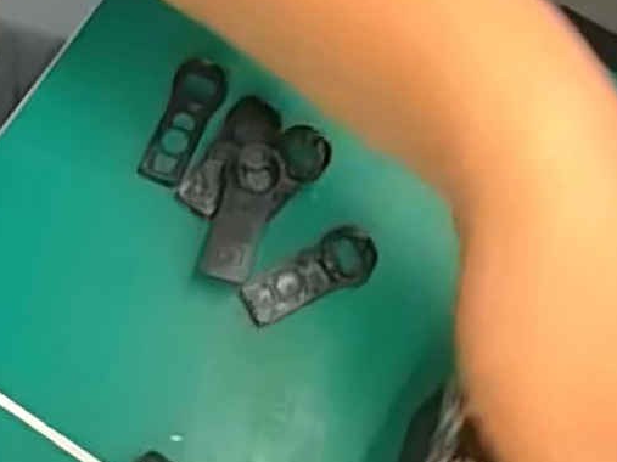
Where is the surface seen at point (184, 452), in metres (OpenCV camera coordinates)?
(-0.047, 0.080, 0.339)

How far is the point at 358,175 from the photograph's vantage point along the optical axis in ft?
1.220

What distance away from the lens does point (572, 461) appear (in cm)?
24.1

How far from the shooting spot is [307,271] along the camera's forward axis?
361 mm

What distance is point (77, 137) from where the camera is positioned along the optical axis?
36.9 centimetres

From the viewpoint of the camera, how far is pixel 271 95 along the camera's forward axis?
371 mm

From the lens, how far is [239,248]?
1.112ft

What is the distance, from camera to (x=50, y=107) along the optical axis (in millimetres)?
367

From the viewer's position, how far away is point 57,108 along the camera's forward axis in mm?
368

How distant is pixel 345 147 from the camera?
37.2cm

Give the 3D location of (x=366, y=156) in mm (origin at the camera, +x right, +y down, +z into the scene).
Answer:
(22, -31, 370)

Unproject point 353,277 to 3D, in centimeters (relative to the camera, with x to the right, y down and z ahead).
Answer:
(1.6, 1.7, 36.5)
